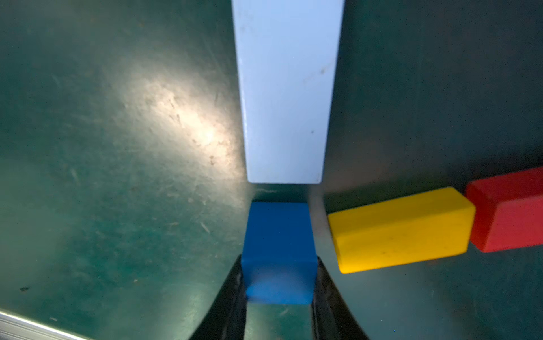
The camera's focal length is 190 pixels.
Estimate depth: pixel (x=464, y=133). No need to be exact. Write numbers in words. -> three inches
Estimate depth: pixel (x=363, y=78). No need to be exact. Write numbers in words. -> three inches
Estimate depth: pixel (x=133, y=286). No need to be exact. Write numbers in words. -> five inches
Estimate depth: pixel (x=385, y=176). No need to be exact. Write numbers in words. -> three inches
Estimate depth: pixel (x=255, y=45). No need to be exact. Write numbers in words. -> two inches
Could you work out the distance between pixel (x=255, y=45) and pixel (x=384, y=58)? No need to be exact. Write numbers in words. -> two inches
